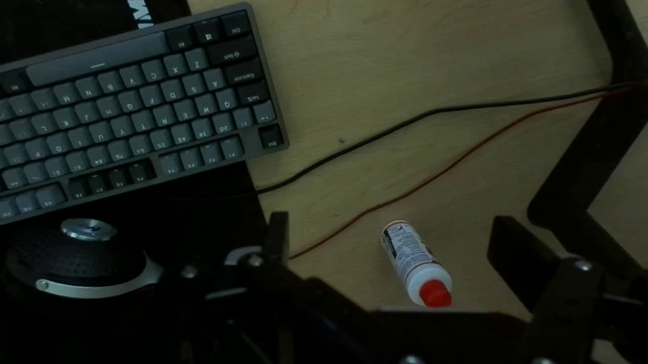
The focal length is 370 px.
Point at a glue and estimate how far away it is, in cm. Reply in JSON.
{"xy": [407, 253], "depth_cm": 35.6}
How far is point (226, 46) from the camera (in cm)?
31.5
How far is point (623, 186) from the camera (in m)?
0.439
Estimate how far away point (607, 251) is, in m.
0.366
